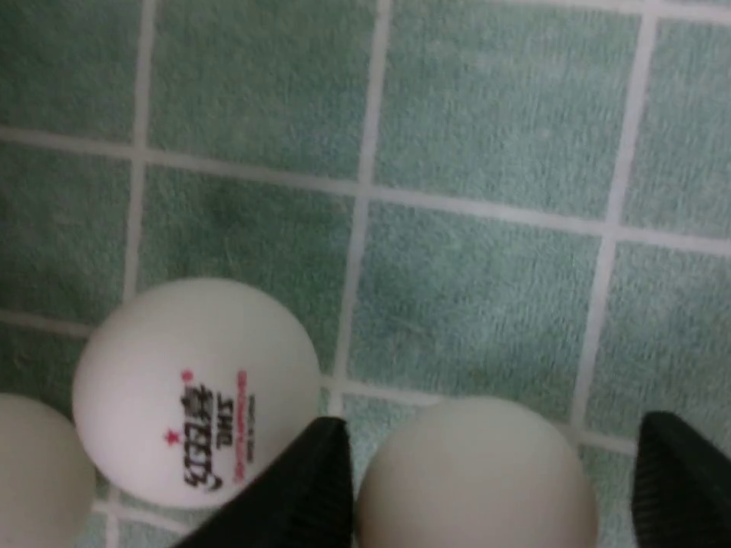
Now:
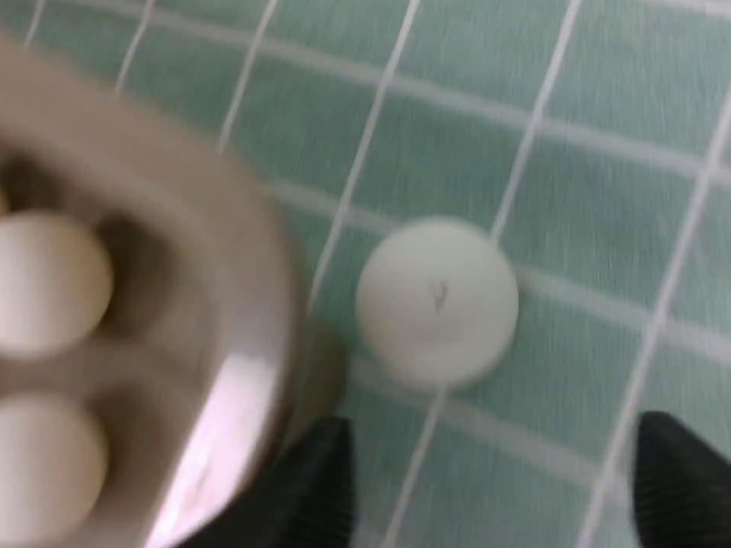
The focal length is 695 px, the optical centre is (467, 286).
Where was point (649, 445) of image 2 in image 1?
on the gripper
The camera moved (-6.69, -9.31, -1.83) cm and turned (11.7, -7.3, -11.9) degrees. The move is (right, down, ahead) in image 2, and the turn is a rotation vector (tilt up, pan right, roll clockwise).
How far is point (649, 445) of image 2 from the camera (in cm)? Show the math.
Same point in image 1: it moves with the camera, so can't triangulate
Depth ≈ 10.7 cm
